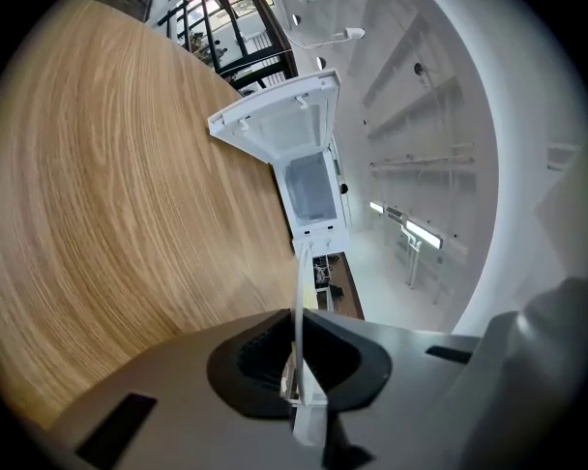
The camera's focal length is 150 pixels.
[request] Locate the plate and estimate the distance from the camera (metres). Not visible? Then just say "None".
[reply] None
